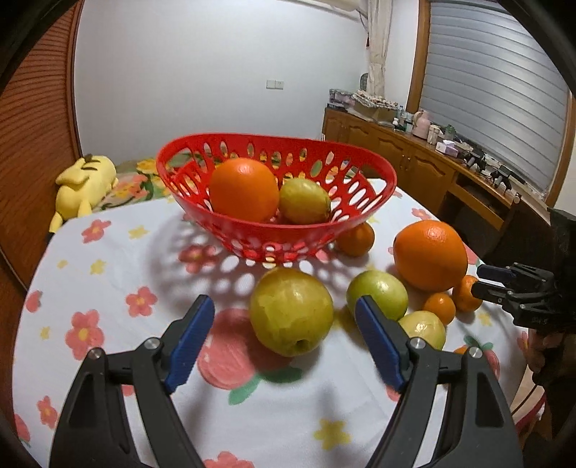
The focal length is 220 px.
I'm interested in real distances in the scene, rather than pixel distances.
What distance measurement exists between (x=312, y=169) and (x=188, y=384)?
0.321 meters

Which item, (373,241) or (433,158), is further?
(433,158)

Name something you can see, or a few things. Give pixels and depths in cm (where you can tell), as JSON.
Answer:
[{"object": "red basket", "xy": [374, 187]}, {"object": "yellow plush toy", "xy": [85, 185]}, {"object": "yellow-green fruit", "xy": [304, 201], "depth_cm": 25.8}, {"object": "wooden sideboard", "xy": [425, 169], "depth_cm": 123.1}]

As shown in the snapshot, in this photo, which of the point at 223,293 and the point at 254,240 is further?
the point at 223,293

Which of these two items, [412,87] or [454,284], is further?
[412,87]

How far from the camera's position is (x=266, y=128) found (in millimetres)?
2022

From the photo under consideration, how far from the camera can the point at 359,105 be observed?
5.271ft

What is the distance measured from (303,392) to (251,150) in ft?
1.041

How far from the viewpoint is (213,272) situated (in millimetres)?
217

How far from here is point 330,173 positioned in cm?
30.9

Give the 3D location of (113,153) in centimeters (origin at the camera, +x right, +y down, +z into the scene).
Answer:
(-160.1, -80.1, 148.2)

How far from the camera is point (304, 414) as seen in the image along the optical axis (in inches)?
4.76

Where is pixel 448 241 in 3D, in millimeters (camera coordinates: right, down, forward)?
(165, 3, 180)

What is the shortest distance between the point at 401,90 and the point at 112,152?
2.787 m

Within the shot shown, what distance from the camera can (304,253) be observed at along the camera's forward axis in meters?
0.208

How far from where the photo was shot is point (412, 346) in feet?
0.221

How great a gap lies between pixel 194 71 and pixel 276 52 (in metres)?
0.767

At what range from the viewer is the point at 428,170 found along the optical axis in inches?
47.50
